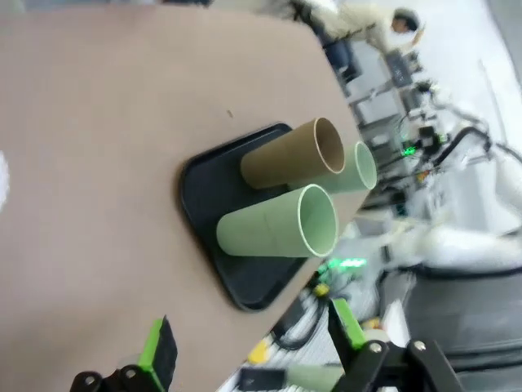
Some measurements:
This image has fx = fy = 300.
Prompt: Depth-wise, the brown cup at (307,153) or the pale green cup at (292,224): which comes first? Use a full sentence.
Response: Between the brown cup at (307,153) and the pale green cup at (292,224), the lens is nearest to the pale green cup.

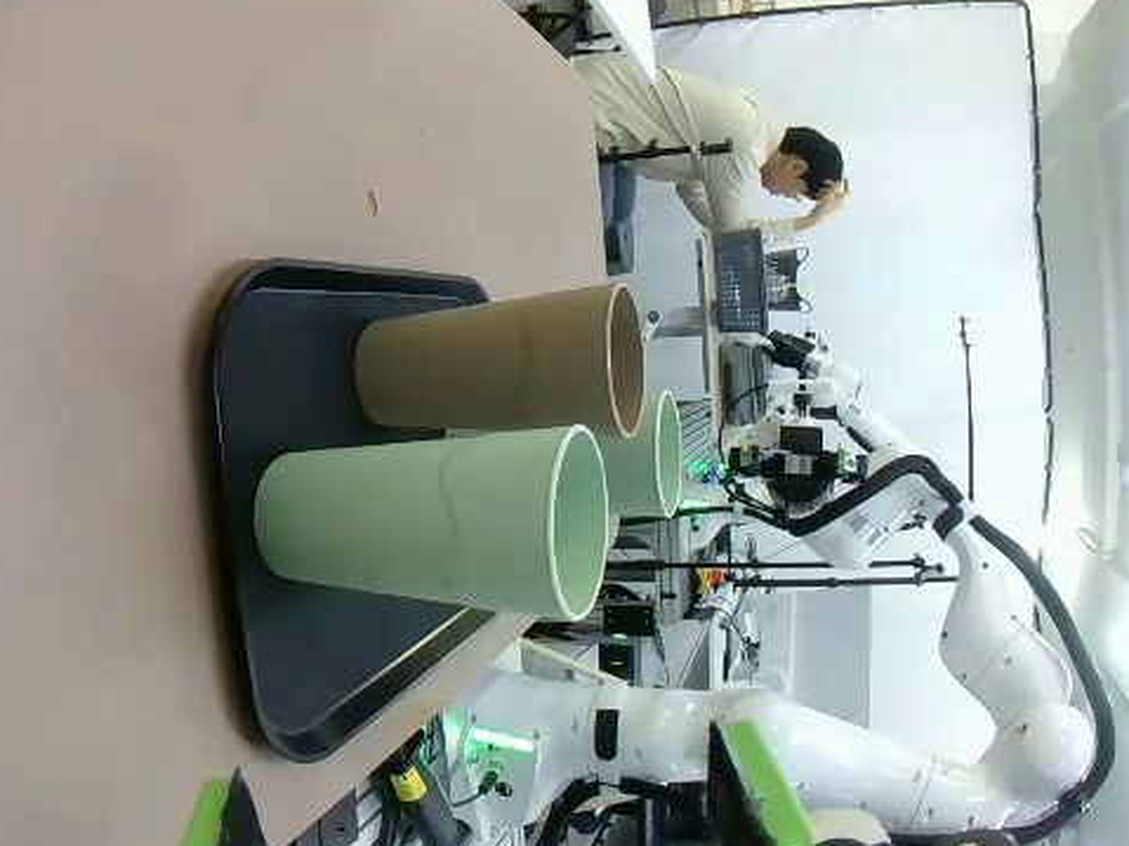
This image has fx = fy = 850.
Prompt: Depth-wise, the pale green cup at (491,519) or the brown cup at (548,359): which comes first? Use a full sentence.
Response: Between the pale green cup at (491,519) and the brown cup at (548,359), the lens is nearest to the pale green cup.

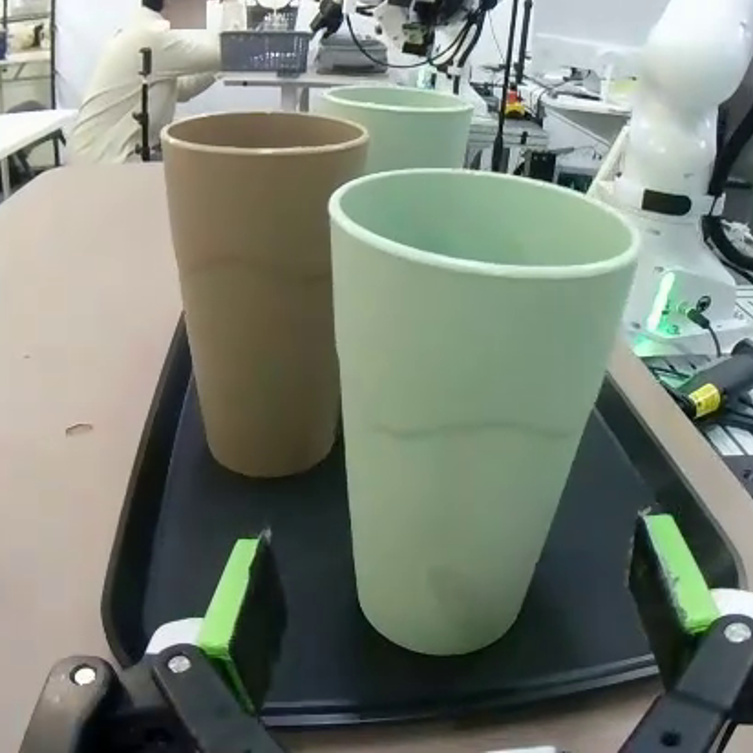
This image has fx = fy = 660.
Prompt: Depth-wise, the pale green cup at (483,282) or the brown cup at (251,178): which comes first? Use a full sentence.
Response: Between the pale green cup at (483,282) and the brown cup at (251,178), the lens is nearest to the pale green cup.

